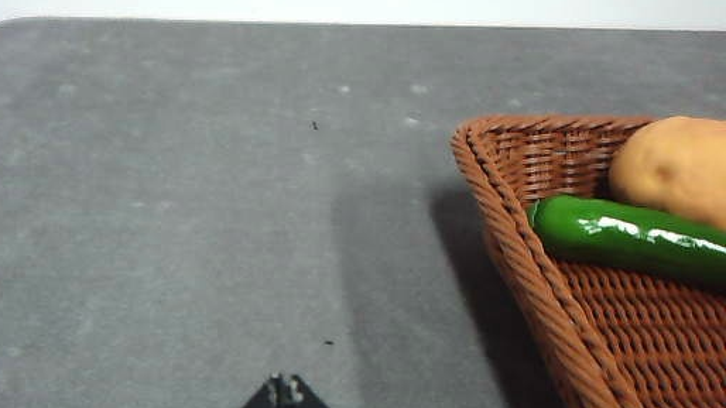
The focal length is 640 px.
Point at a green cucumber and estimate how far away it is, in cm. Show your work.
Location: (579, 230)
Edges: (622, 268), (634, 207)
Apparent size = sqrt((634 - 622)^2 + (268 - 207)^2) = 62 px
Real size ≈ 3.0 cm
Depth = focal length * real size / apparent size = 640 * 3.0 / 62 = 31.0 cm
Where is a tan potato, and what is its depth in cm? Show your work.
Location: (667, 168)
Edges: (668, 119), (668, 211)
Apparent size = 211 - 119 = 92 px
Real size ≈ 4.8 cm
Depth = focal length * real size / apparent size = 640 * 4.8 / 92 = 33.4 cm
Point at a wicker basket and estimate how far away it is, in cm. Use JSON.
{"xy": [633, 343], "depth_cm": 28.5}
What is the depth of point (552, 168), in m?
0.36
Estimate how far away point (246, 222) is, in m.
0.38
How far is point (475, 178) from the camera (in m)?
0.30
